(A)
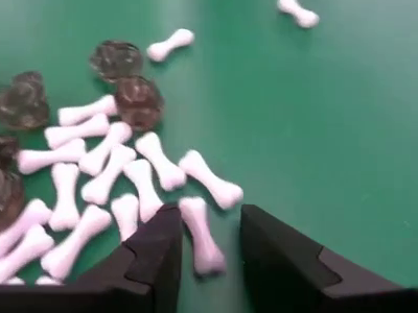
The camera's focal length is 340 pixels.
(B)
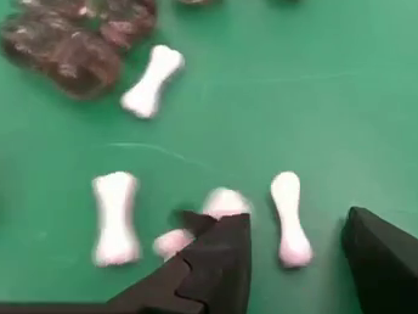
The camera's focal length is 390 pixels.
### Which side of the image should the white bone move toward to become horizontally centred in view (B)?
left

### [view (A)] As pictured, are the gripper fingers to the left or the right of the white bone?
right

